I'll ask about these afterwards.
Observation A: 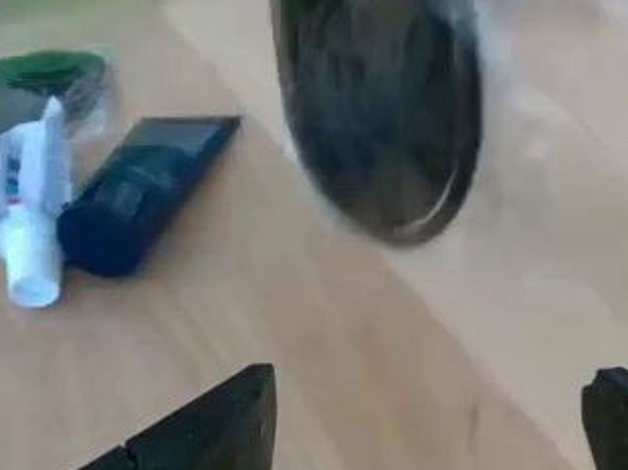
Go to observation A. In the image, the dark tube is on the left.
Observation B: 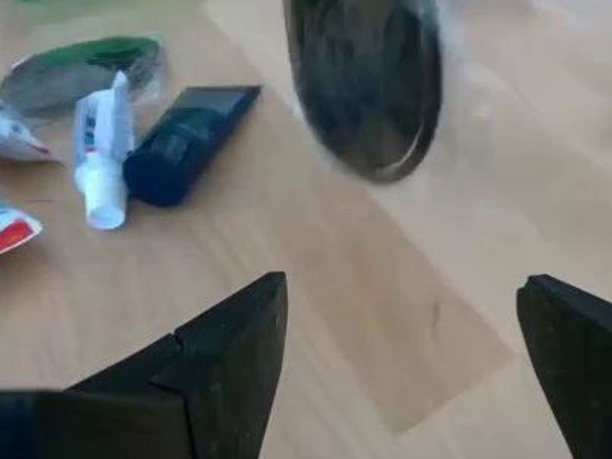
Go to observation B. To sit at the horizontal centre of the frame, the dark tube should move right.
